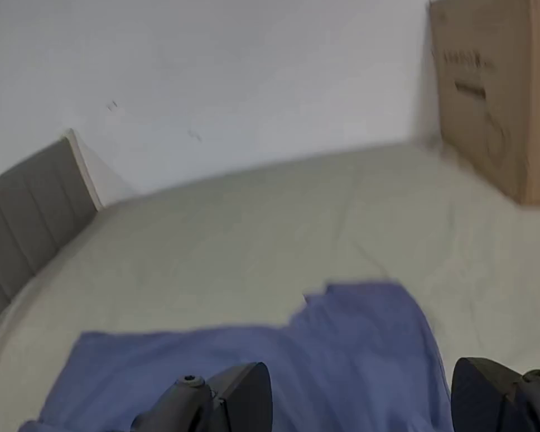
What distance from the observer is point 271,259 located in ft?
2.029

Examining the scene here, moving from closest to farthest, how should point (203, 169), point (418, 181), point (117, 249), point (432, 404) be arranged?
1. point (432, 404)
2. point (418, 181)
3. point (117, 249)
4. point (203, 169)

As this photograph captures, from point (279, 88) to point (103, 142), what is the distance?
31.94 inches

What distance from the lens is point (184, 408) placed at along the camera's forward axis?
0.074 meters

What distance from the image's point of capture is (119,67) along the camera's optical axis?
113.8cm

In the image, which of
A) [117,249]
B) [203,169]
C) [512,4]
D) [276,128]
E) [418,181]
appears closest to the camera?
[512,4]

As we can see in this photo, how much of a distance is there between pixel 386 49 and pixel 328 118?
0.327m

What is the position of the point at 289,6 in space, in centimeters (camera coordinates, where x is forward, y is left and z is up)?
(94.8, -1.9, 71.3)

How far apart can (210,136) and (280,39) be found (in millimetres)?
443

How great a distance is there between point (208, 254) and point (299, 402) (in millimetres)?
428

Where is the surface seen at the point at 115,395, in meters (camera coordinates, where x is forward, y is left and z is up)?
(0.414, 0.258, -0.262)

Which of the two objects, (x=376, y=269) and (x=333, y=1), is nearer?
(x=376, y=269)

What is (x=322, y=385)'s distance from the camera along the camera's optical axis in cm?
34.2

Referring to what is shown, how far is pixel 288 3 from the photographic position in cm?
94.3

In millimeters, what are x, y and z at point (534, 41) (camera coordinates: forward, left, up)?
(363, -437, 326)

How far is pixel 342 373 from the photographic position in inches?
13.53

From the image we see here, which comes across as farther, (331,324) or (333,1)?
(333,1)

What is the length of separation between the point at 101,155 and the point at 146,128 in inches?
11.17

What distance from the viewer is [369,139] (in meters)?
1.116

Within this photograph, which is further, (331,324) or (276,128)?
(276,128)

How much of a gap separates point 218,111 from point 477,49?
0.895 m

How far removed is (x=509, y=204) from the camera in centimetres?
54.0

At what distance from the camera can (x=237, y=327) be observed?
0.467m
